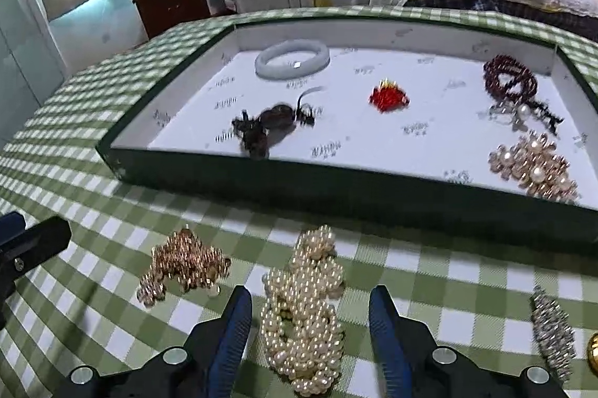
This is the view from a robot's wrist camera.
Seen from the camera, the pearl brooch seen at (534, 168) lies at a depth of 14.9 centimetres.
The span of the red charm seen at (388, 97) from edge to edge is 2.3 centimetres.
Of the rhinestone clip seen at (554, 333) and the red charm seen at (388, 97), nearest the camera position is the rhinestone clip.
